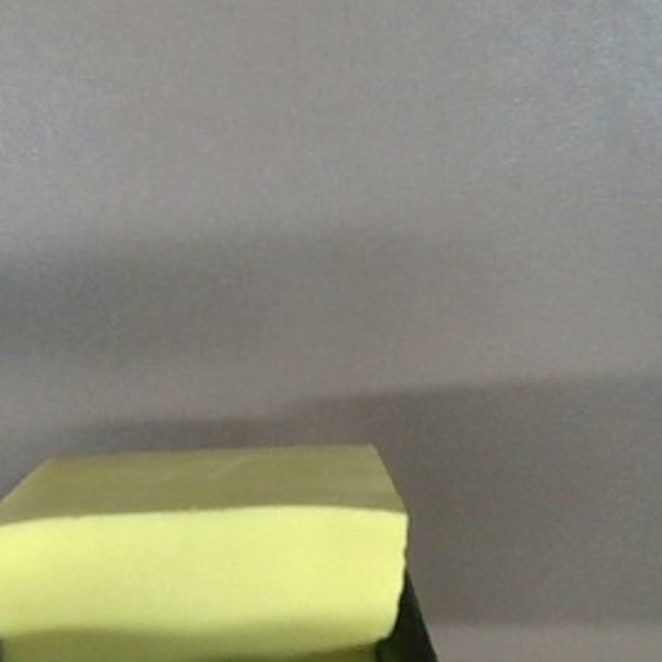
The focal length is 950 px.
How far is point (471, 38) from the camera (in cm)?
22.6
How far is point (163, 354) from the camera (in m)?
0.250
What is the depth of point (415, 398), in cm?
23.9
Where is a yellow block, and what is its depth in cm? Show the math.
Location: (190, 604)
Edges: (3, 655), (371, 646)
Size in the image = sqrt((371 - 3)^2 + (655 - 646)^2) = 368 px
True size: about 5.2 cm
Distance from the camera = focal length * true size / size in the image = 950 * 5.2 / 368 = 13.4 cm
